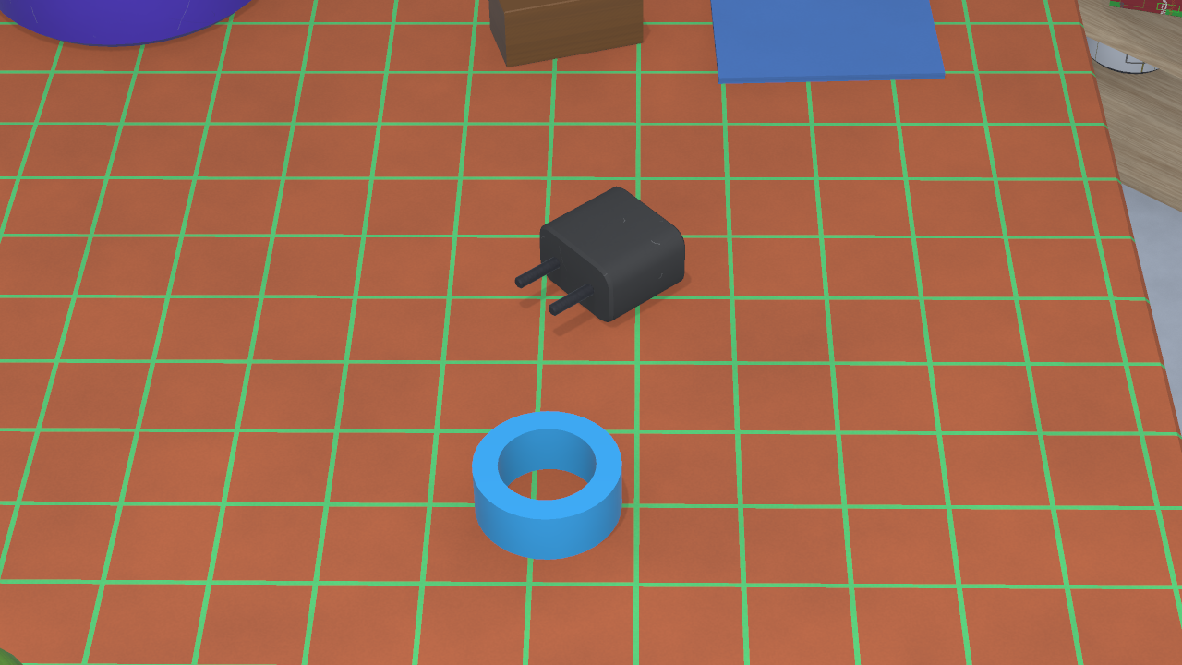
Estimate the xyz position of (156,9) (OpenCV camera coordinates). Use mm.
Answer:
(-176, -131, 935)

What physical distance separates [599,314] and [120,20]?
0.840 feet

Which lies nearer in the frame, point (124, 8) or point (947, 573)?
point (947, 573)

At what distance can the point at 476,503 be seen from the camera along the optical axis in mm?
747

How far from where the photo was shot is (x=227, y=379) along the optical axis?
2.633ft

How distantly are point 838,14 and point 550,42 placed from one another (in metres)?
0.122

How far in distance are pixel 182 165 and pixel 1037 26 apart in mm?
353

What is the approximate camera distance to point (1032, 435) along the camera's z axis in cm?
77.7

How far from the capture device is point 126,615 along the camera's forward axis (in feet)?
2.377

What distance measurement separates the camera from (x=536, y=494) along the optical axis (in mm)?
760

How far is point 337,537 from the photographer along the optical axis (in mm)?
748

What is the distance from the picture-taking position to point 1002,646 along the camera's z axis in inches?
27.98

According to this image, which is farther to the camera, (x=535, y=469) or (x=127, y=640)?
(x=535, y=469)

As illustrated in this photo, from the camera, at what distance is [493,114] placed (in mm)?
911

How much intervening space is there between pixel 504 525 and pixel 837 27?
1.020ft

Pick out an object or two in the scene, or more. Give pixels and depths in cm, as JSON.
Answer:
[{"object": "plug", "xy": [609, 255], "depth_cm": 80.9}]

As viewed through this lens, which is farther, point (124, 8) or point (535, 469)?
point (124, 8)

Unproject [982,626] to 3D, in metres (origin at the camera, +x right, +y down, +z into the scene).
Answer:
(0.122, 0.092, 0.717)
